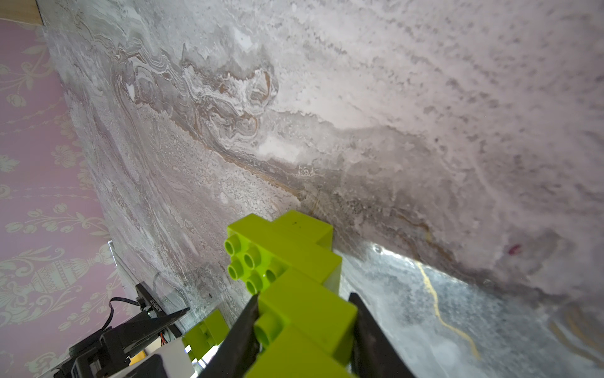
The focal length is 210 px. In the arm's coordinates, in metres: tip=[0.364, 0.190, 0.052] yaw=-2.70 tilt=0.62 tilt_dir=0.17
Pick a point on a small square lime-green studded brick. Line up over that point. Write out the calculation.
Small square lime-green studded brick: at (265, 247)
Spot straight below the gripper: (343, 256)
Offset right in the image: about -0.024 m
Offset up in the image: about 0.018 m
Image right, in the arm's axes = (cos(yaw), sin(yaw)) = (cos(-2.70), sin(-2.70)) = (-0.904, -0.427)
Image up, in the arm's axes = (-sin(yaw), cos(yaw)) = (0.427, -0.904)
Move = offset right * image right + offset up * image up = -0.024 * (-0.904, -0.427) + 0.018 * (0.427, -0.904) = (0.029, -0.006) m
Goal = tip + move = (0.364, 0.190) + (0.029, -0.006) = (0.393, 0.184) m
Distance to move = sqrt(0.029^2 + (-0.006)^2) = 0.030 m
Lined up already (within 0.02 m)? 0.030 >= 0.02, so no
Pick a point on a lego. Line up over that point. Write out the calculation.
Lego: at (206, 335)
Spot straight below the gripper: (343, 256)
Offset right in the image: about -0.160 m
Offset up in the image: about -0.161 m
Image right, in the arm's axes = (cos(yaw), sin(yaw)) = (cos(-2.70), sin(-2.70)) = (-0.904, -0.427)
Image up, in the arm's axes = (-sin(yaw), cos(yaw)) = (0.427, -0.904)
Move = offset right * image right + offset up * image up = -0.160 * (-0.904, -0.427) + (-0.161) * (0.427, -0.904) = (0.076, 0.214) m
Goal = tip + move = (0.364, 0.190) + (0.076, 0.214) = (0.440, 0.404) m
Distance to move = sqrt(0.076^2 + 0.214^2) = 0.227 m
Lined up already (within 0.02 m)? 0.227 >= 0.02, so no
